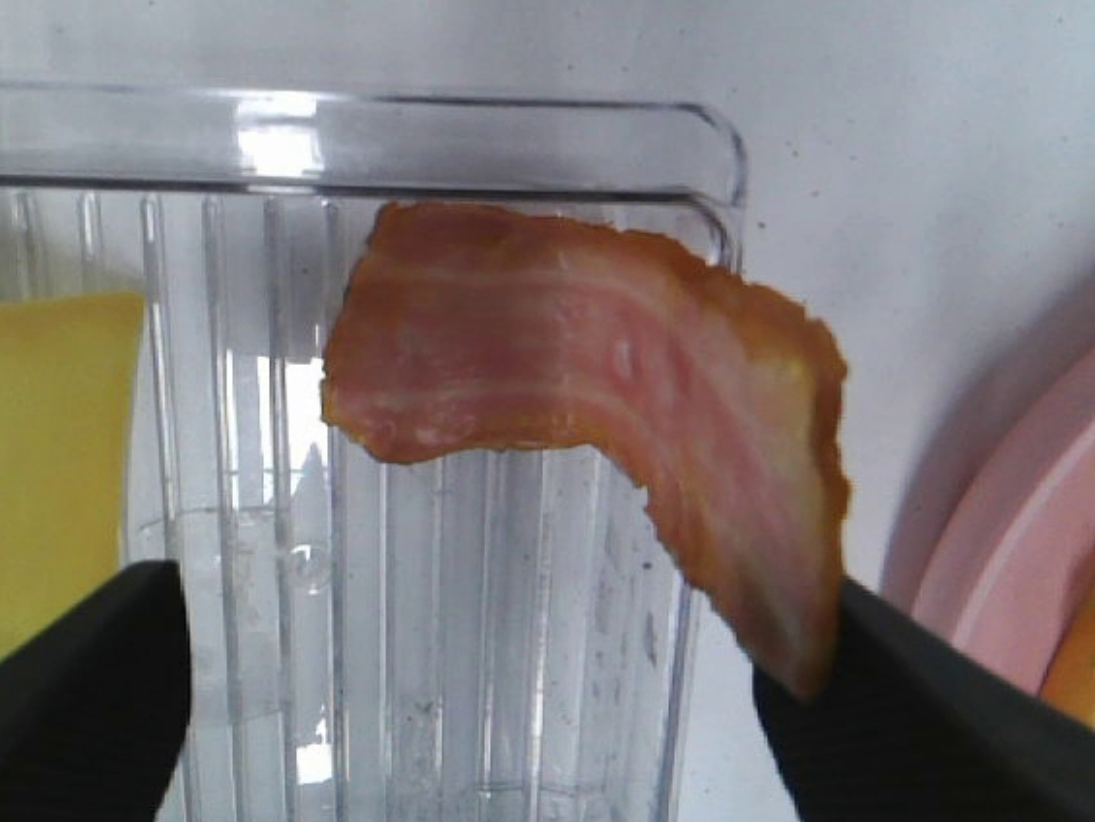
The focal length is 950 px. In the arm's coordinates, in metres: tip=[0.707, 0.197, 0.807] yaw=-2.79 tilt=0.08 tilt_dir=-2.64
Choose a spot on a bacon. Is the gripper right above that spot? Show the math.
Bacon: at (499, 328)
Where the gripper would land: (437, 421)
Gap right in the image ≈ 0.011 m
Gap up in the image ≈ 0.018 m
Image right, in the arm's axes = (cos(yaw), sin(yaw)) = (cos(-2.79), sin(-2.79)) = (-0.939, -0.344)
Image up, in the arm's axes = (-sin(yaw), cos(yaw)) = (0.344, -0.939)
Move = gap right × image right + gap up × image up = 0.011 × (-0.939, -0.344) + 0.018 × (0.344, -0.939) = (-0.004, -0.021) m
Target = tip + move = (0.707, 0.197) + (-0.004, -0.021) = (0.703, 0.176) m
Distance to move = √((-0.004)² + (-0.021)²) = 0.021 m
Lined up (within 0.02 m)? 0.021 ≥ 0.02, so no
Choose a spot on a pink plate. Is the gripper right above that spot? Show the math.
Pink plate: at (1006, 578)
Where the gripper would land: (437, 421)
Gap right in the image ≈ 0.123 m
Gap up in the image ≈ -0.039 m
Image right, in the arm's axes = (cos(yaw), sin(yaw)) = (cos(-2.79), sin(-2.79)) = (-0.939, -0.344)
Image up, in the arm's axes = (-sin(yaw), cos(yaw)) = (0.344, -0.939)
Move = gap right × image right + gap up × image up = 0.123 × (-0.939, -0.344) + (-0.039) × (0.344, -0.939) = (-0.129, -0.006) m
Target = tip + move = (0.707, 0.197) + (-0.129, -0.006) = (0.578, 0.191) m
Distance to move = √((-0.129)² + (-0.006)²) = 0.129 m
Lined up (within 0.02 m)? 0.129 ≥ 0.02, so no
